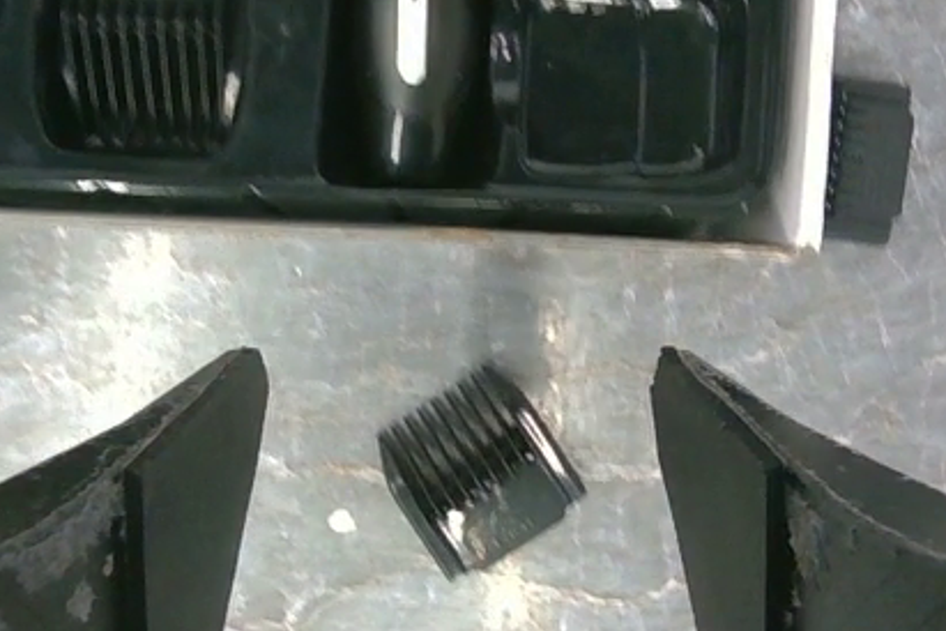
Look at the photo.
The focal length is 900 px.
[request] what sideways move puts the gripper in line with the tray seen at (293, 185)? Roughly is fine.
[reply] Left: 40 millimetres
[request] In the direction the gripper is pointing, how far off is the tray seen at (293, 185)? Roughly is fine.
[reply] 71 millimetres
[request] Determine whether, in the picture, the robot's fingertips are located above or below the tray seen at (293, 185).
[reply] Below
